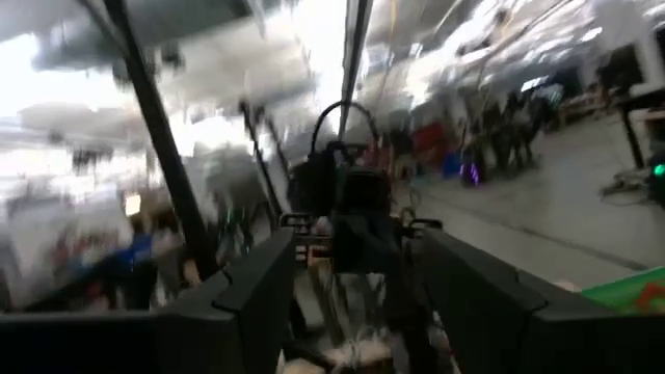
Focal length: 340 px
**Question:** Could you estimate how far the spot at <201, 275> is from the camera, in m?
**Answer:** That's 0.682 metres.

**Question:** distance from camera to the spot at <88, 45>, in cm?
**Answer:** 246.8 centimetres.

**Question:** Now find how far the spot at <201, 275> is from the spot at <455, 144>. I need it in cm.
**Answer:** Around 461.4 centimetres, point to point.

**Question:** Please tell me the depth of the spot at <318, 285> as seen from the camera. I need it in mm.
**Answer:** Estimated at 2020 millimetres.

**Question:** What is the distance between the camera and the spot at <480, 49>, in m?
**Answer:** About 4.455 metres.

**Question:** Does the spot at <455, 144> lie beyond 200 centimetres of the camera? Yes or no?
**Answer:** Yes.

